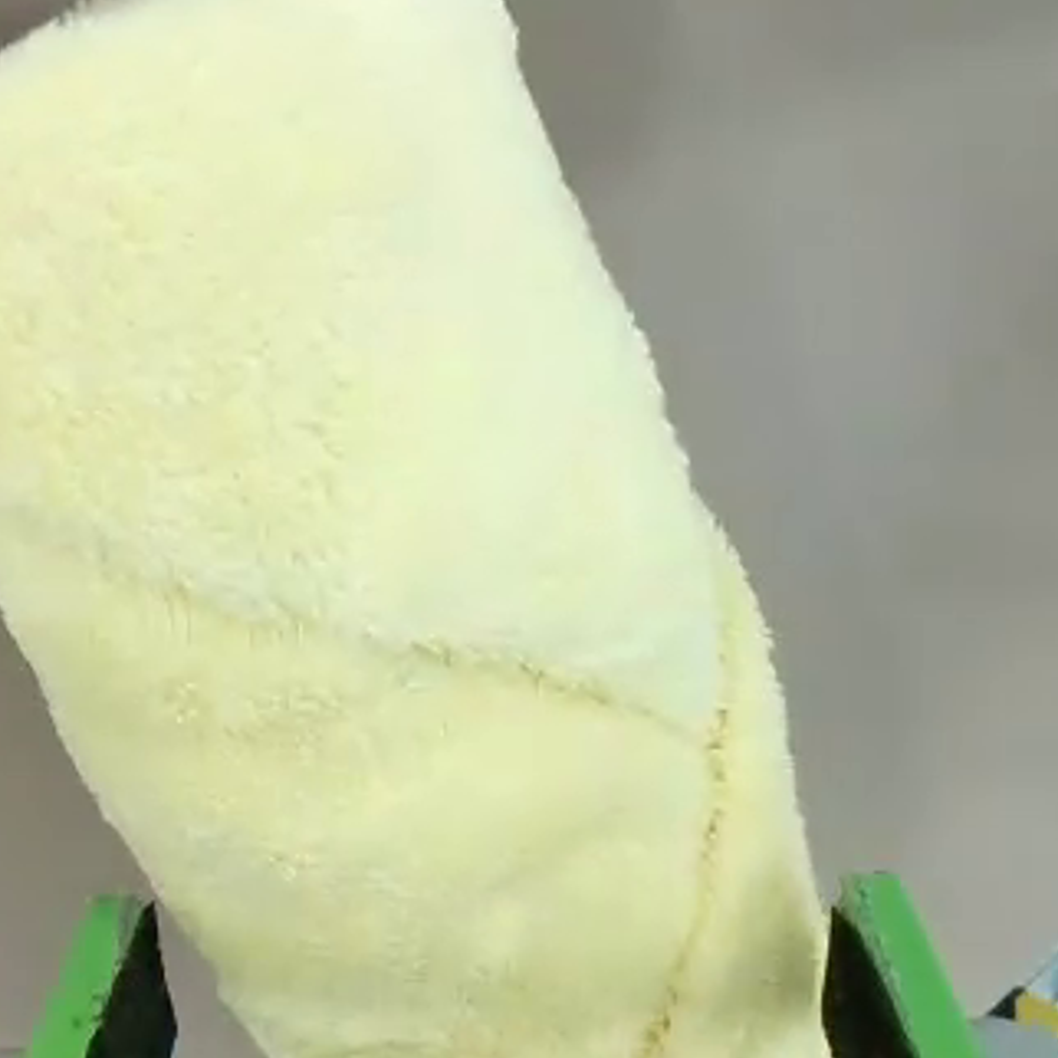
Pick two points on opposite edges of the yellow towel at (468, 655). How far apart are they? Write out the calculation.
Physical size ≈ 7.7 cm
Edges: (102, 810), (728, 546)
Size in pixels = sqrt((728 - 102)^2 + (810 - 546)^2) = 679 px
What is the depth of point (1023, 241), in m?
0.23
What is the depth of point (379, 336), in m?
0.11
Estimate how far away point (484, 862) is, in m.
0.12
